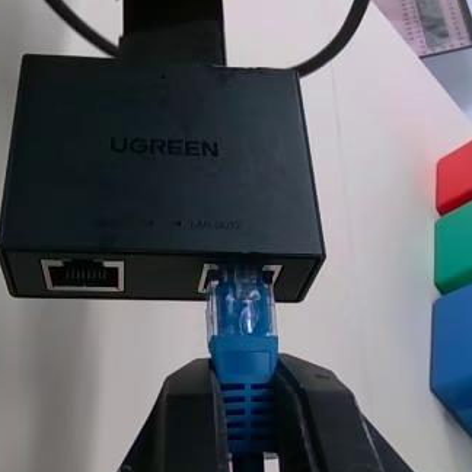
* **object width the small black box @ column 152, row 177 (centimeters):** 6.0
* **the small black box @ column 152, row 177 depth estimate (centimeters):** 11.1
